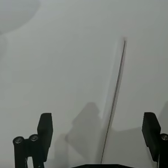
As the crow flies, the straw near (114,97) to the surface at (94,113) is 0.031 meters.
Between the surface at (94,144) and the surface at (84,66), the one that comes first in depth is the surface at (94,144).
The scene depth at the straw near (114,97) is 0.234 meters.
The distance separating the surface at (84,66) and the surface at (91,80) is roughly 0.023 meters.
Going straight from the surface at (76,63) to the surface at (94,144) covers 0.104 meters.
In camera coordinates, the surface at (121,101) has a depth of 0.230 meters.
